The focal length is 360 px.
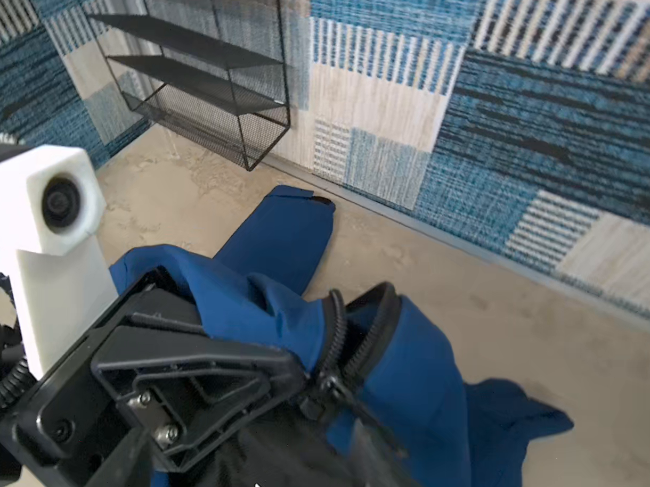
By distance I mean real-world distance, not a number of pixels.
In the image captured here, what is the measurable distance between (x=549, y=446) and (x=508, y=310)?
0.158 meters

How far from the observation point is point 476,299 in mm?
558

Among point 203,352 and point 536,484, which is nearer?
point 203,352

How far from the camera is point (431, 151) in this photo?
578mm

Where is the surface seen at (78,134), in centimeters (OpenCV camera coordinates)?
(-53.3, -22.3, 69.1)

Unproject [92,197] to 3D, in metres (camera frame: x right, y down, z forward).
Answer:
(-0.096, -0.018, 0.133)

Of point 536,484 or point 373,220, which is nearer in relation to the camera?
point 536,484

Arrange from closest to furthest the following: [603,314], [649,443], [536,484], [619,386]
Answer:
[536,484] < [649,443] < [619,386] < [603,314]

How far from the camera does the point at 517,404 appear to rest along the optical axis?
1.422 ft

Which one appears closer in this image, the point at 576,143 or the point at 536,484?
the point at 536,484

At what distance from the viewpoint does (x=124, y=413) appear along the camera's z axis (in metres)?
0.137

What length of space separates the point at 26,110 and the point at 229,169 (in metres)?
0.397

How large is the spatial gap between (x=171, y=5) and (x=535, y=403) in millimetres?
776

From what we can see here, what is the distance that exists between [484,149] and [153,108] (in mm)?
614

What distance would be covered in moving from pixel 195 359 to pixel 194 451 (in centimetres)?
5.1

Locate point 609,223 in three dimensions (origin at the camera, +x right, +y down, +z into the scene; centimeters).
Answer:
(34.0, -2.3, 52.6)

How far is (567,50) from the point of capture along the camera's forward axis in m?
0.431

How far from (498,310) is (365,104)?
33.5cm

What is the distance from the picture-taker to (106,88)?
2.343 ft

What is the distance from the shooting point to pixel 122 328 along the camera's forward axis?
14.2 centimetres

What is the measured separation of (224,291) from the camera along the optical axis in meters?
0.148

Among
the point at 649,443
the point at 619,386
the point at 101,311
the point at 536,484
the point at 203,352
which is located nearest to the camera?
the point at 203,352

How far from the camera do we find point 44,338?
0.128 m
